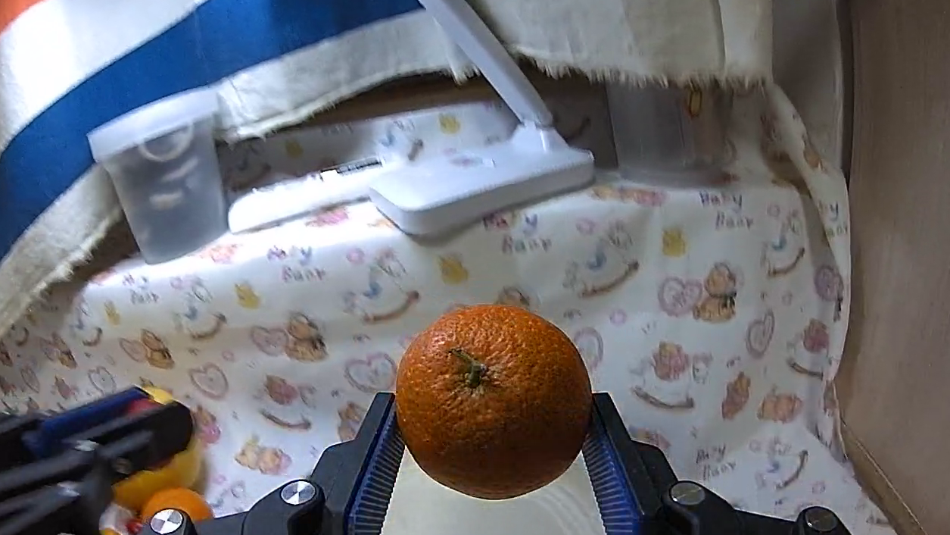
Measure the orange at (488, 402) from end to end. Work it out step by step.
Physical span ≈ 4.6 cm
Edge pixels: (396, 402), (593, 402)
Apparent span = 593 − 396 = 197 px
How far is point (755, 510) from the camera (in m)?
0.236
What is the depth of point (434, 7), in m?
0.227
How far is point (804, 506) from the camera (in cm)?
21.9
